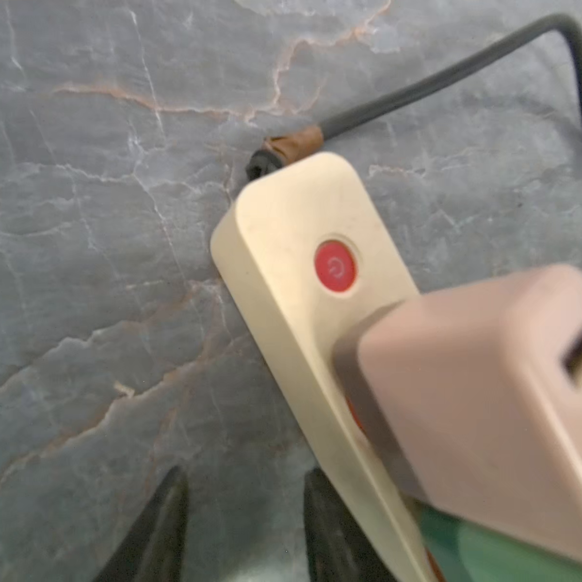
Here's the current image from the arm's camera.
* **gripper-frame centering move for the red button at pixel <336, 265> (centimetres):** right 2.6, up 5.3
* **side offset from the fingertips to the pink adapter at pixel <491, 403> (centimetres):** right 3.7
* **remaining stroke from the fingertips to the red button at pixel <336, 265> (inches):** 1.0
